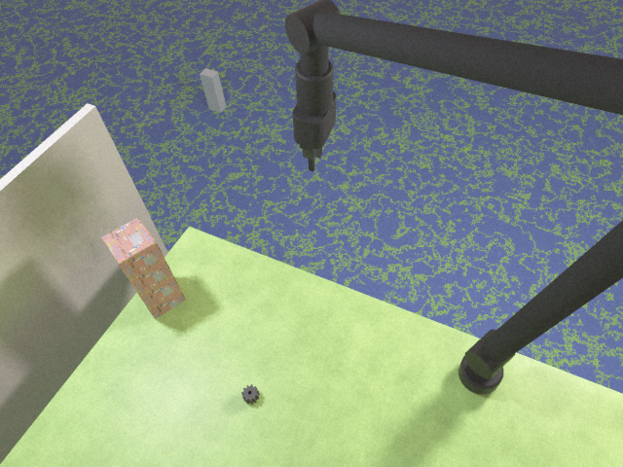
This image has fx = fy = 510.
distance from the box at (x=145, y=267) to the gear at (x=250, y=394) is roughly 288 millimetres
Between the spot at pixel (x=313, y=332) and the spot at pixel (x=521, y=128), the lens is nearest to the spot at pixel (x=313, y=332).
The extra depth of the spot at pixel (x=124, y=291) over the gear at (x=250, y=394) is 350 millimetres.
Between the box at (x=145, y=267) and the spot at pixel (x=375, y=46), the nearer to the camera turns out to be the spot at pixel (x=375, y=46).
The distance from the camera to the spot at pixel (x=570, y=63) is 427 millimetres.
